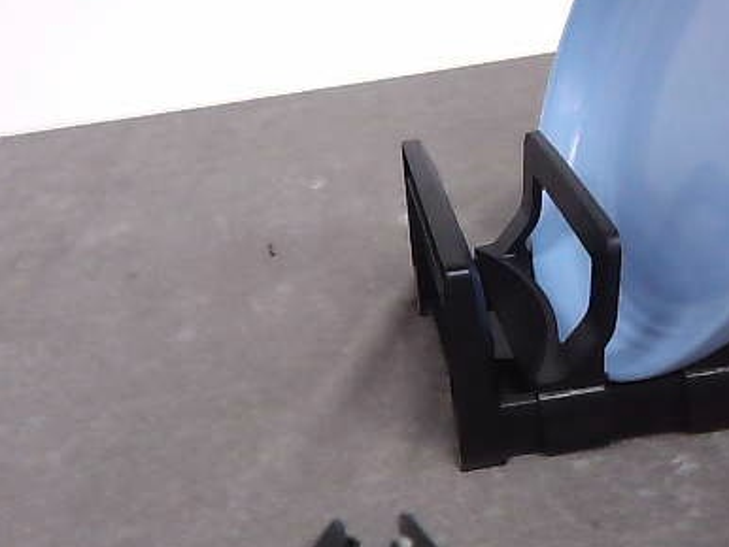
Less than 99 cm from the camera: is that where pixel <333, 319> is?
yep
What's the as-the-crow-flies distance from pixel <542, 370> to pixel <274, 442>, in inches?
It comes to 4.1 in.
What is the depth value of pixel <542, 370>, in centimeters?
I'd say 29.8 cm.
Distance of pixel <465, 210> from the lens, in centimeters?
Pixel <465, 210> sits about 48.0 cm away.
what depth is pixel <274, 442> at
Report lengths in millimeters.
323 mm or so.
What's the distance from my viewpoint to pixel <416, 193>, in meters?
Around 0.331 m.
